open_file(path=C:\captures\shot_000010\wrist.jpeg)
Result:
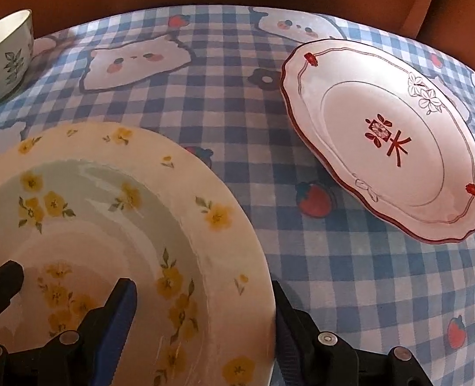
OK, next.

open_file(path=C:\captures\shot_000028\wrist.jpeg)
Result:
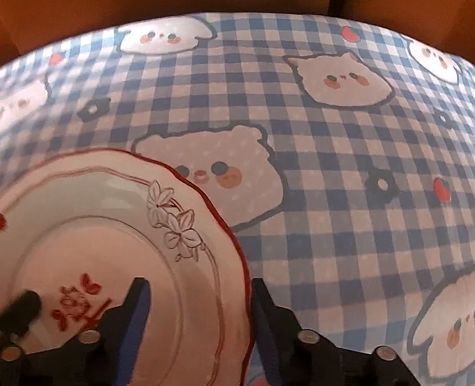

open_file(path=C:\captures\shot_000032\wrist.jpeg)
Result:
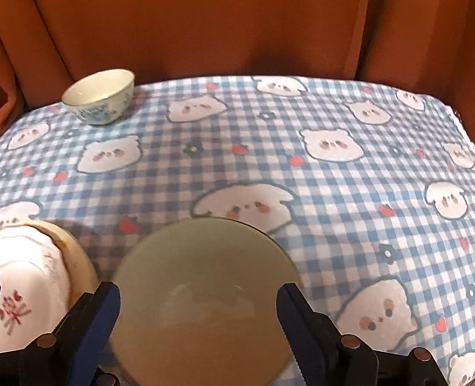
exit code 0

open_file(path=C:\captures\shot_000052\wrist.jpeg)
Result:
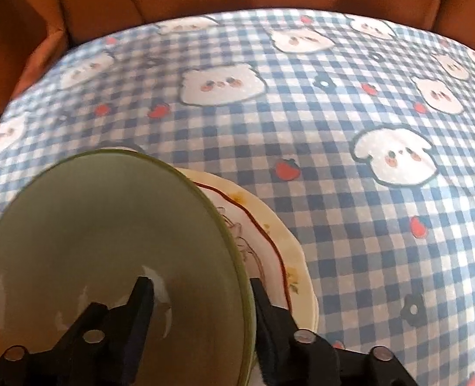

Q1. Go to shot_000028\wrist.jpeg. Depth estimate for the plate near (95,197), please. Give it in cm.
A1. 12.9 cm.

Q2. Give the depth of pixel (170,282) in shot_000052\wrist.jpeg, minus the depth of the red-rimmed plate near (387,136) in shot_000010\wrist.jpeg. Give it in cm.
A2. -7.7 cm.

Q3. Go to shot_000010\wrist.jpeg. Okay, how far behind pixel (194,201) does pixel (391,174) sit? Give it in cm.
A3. 5.9 cm.

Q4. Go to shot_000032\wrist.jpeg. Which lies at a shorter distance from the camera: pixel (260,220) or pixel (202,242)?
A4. Pixel (202,242).

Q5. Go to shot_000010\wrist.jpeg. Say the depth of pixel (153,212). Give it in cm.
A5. 11.2 cm.

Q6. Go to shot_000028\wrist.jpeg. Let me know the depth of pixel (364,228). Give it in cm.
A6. 15.6 cm.

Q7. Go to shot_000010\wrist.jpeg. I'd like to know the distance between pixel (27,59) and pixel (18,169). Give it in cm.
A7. 15.7 cm.

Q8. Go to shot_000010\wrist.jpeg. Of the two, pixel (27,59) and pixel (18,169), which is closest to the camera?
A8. Pixel (18,169).

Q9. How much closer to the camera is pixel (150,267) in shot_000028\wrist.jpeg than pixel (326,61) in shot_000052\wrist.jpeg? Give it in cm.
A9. 20.6 cm.

